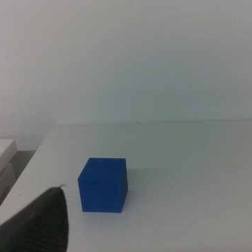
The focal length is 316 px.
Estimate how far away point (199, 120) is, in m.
0.64
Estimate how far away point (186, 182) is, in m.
0.46
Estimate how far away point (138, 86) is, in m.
0.61
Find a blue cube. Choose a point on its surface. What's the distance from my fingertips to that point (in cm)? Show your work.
Where the fingertips would meet: at (166, 203), depth ≈ 11.9 cm
Blue cube: at (103, 183), depth ≈ 38.4 cm
Ahead = object depth − fingertip depth = 38.4 − 11.9 = 26.5 cm
Right of the fingertips ≈ -6.9 cm
Down from the fingertips ≈ 4.0 cm
Distance = √(ahead² + right² + down²) = √(26.5² + (-6.9)² + 4.0²) = 27.7 cm
